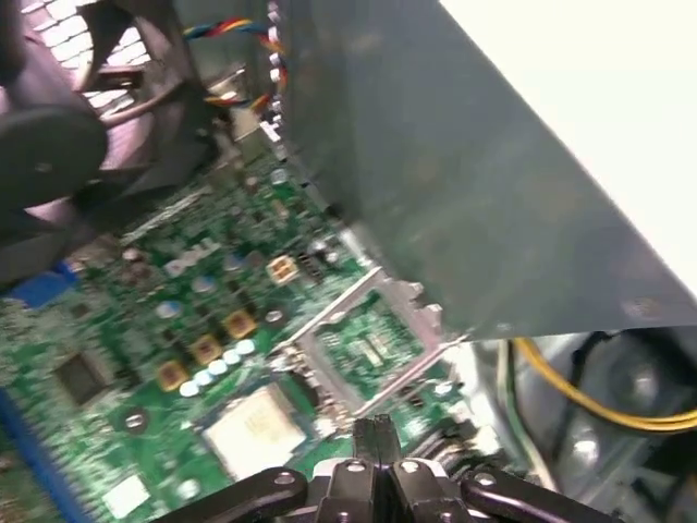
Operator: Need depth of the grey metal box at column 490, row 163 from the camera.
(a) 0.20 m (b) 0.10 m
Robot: b
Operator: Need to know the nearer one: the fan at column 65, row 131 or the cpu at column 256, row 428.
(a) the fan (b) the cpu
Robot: a
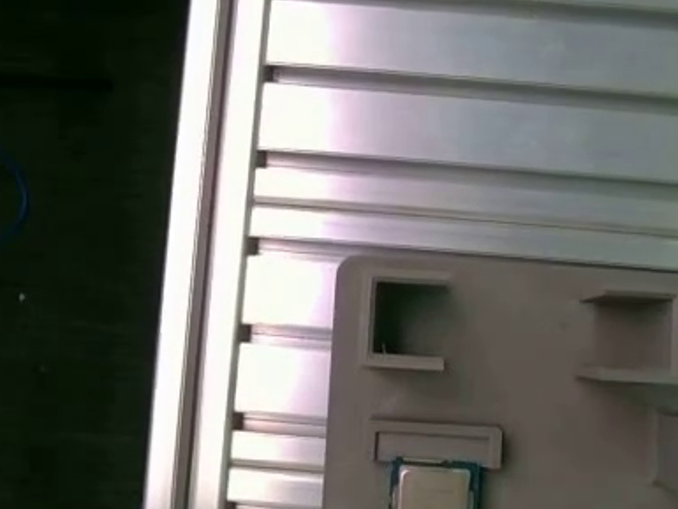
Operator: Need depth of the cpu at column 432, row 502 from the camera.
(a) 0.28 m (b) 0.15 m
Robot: a
